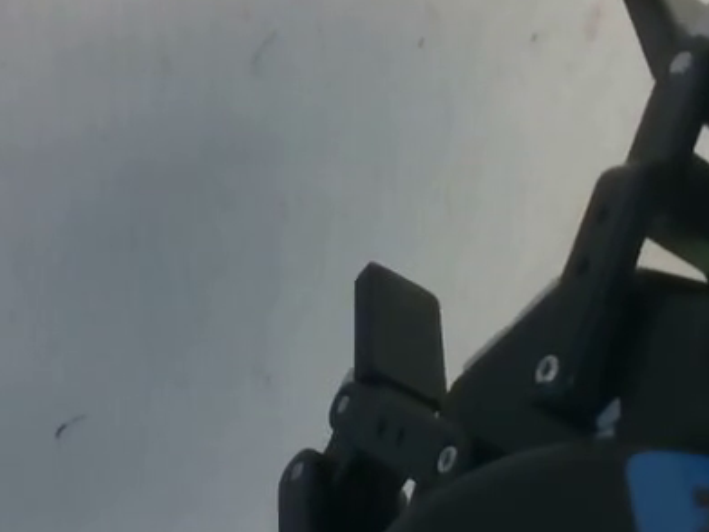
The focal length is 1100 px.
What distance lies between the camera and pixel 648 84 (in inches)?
13.66

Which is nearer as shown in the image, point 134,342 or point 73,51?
point 73,51

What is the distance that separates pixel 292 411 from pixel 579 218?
0.441 ft

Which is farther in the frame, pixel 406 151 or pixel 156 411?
pixel 156 411

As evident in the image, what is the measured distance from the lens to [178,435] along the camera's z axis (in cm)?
43.1

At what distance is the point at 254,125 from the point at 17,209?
86 mm

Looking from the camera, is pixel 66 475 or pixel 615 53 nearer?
pixel 615 53

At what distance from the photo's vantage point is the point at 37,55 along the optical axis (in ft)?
1.113

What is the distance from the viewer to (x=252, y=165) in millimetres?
362

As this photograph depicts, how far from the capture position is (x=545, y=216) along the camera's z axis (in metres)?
0.375

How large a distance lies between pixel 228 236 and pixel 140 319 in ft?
0.163

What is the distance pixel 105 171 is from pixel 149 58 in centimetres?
4.3

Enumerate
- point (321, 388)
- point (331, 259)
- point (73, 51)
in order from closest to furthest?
point (73, 51)
point (331, 259)
point (321, 388)

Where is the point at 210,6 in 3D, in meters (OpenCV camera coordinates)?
(-0.043, -0.077, 0.331)

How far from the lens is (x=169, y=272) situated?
0.386m

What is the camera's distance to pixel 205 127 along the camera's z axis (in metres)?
0.354

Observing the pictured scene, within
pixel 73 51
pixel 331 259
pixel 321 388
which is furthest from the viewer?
pixel 321 388

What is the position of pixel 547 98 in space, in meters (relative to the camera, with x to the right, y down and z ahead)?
(0.061, -0.053, 0.349)

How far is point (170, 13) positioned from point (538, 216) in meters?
0.138

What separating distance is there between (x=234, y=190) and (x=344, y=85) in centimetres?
5.3

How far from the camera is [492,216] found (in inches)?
14.74

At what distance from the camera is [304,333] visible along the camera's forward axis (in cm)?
40.3

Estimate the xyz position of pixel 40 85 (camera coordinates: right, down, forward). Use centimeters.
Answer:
(-9.7, -5.6, 34.5)
